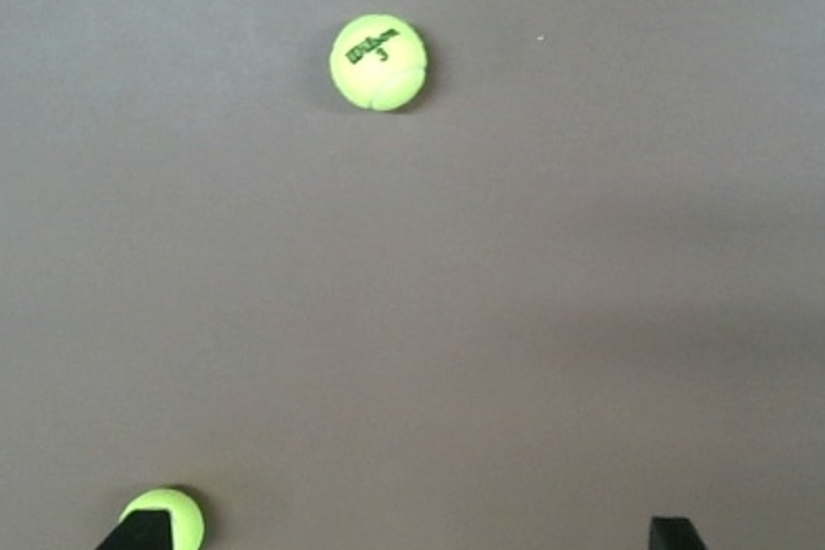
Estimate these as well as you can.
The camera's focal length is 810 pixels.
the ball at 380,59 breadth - 0.07 m
